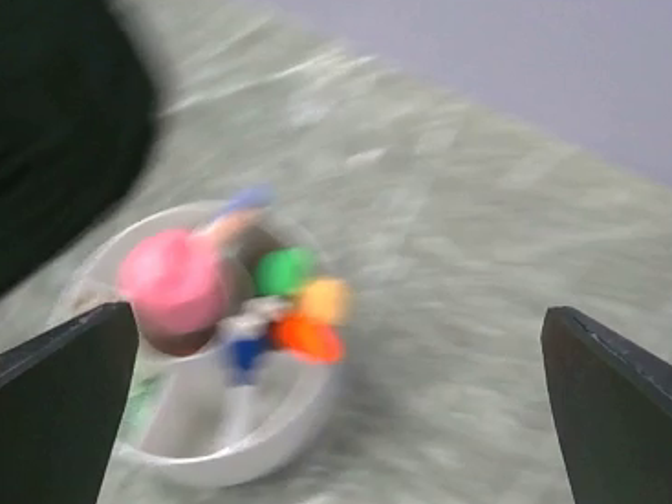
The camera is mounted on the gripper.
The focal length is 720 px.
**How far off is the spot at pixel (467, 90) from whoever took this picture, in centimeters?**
~57cm

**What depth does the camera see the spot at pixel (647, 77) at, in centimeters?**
~46cm

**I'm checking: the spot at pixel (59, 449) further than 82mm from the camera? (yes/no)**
yes

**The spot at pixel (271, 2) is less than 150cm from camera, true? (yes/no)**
yes

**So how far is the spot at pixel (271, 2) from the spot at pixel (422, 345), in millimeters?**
~341mm

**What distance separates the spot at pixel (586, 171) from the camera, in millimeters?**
~528mm

